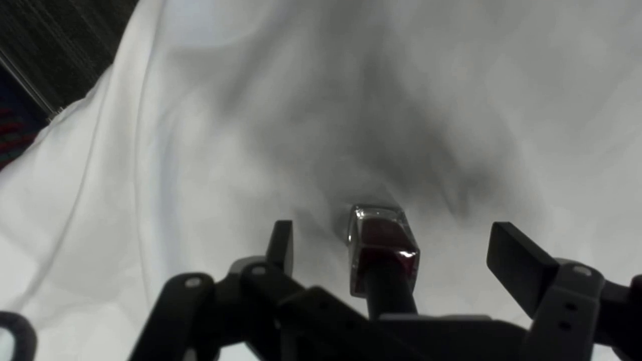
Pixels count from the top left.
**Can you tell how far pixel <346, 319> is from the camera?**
3.4 in

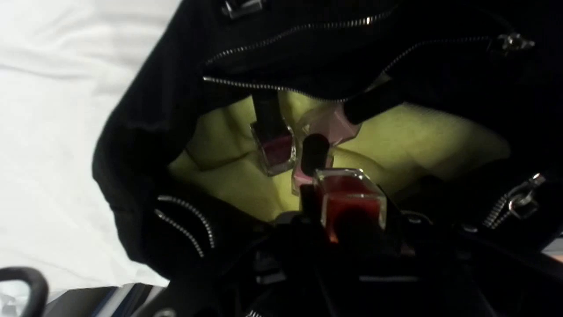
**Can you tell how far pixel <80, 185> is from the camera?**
14.3 in

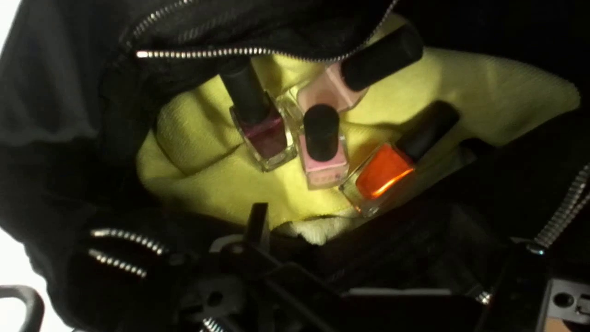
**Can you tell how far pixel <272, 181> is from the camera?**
9.2 in

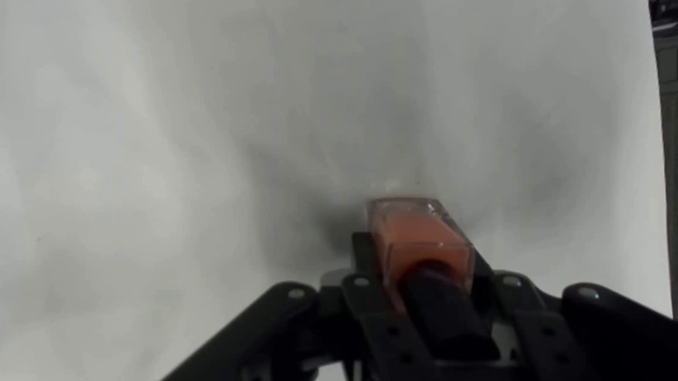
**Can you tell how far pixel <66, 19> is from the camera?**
5.8 in

